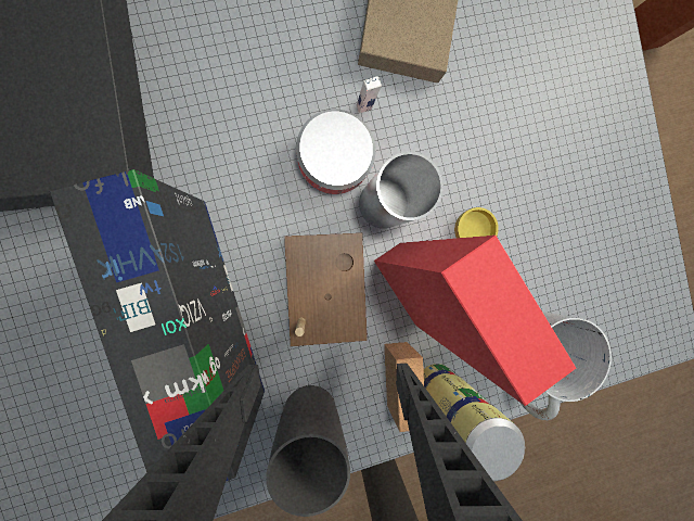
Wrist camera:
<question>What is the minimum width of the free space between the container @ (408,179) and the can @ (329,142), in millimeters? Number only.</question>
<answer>6</answer>
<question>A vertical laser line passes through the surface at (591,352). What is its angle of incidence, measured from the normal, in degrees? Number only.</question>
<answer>86</answer>
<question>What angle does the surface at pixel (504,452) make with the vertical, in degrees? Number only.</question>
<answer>90</answer>
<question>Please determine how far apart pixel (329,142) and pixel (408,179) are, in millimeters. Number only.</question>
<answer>92</answer>
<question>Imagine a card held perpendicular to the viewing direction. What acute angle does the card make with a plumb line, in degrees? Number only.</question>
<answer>84</answer>
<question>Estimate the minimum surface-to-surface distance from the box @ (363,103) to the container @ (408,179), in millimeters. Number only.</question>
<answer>78</answer>
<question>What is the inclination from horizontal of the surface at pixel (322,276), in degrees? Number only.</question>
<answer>0</answer>
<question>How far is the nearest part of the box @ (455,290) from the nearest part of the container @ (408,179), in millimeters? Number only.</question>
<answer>21</answer>
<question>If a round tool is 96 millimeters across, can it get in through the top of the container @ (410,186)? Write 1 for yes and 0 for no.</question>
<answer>0</answer>
